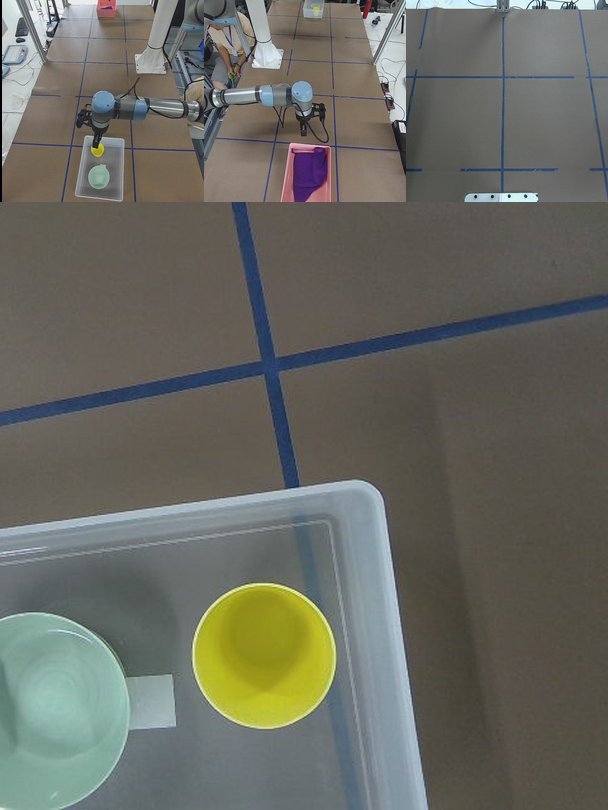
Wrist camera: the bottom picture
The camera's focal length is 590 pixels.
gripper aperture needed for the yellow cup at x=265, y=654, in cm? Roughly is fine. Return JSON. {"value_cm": 8}
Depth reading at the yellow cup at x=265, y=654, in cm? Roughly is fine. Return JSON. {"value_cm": 39}
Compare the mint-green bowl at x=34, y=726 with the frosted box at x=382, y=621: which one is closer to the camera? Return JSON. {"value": "frosted box"}
